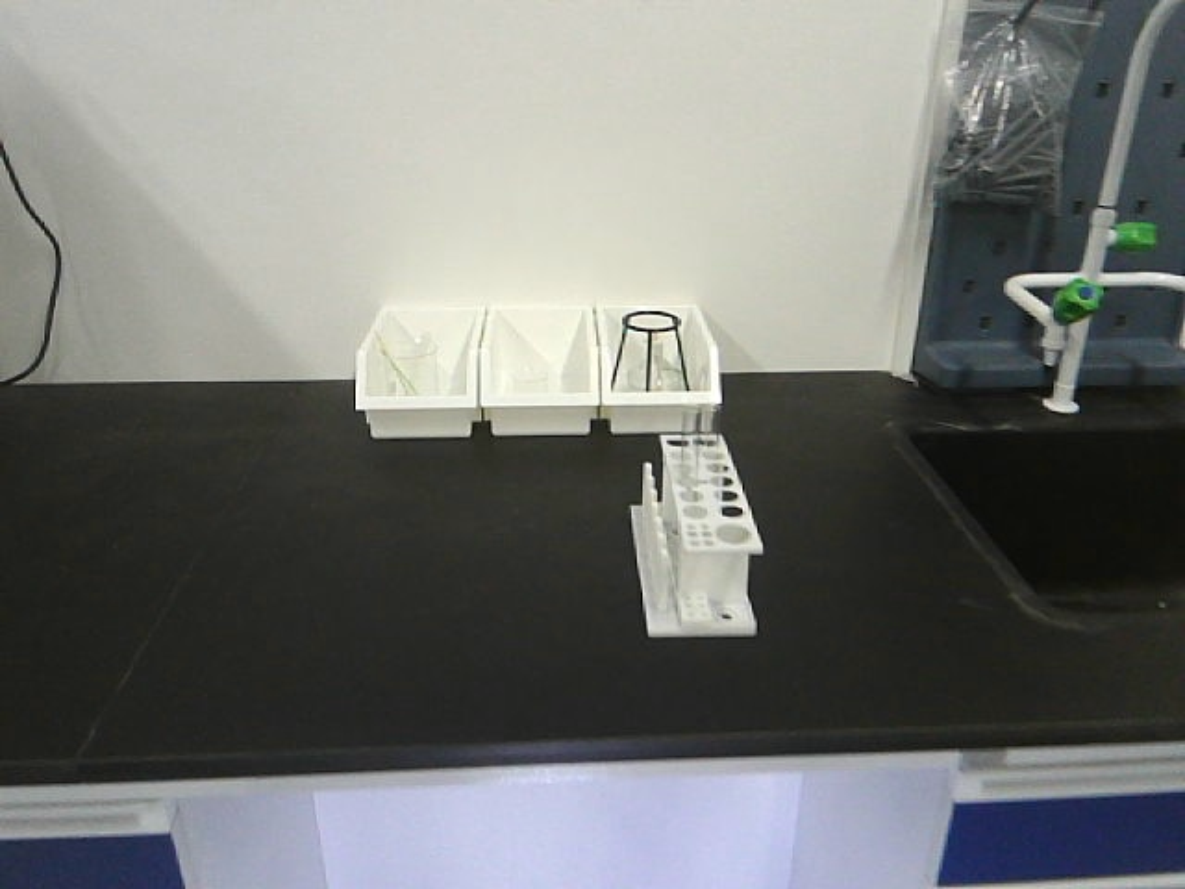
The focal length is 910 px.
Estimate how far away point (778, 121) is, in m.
1.249
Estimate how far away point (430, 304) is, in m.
1.327
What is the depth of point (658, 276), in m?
1.323
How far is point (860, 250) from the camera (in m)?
1.324
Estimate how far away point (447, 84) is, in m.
1.216
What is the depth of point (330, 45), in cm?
119.6
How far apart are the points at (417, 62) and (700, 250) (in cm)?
46.1
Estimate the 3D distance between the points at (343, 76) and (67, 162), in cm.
39.1
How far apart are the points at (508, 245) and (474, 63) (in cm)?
24.2
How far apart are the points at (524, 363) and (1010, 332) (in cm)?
72.8
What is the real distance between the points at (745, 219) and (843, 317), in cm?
21.3
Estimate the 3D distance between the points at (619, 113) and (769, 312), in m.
0.357
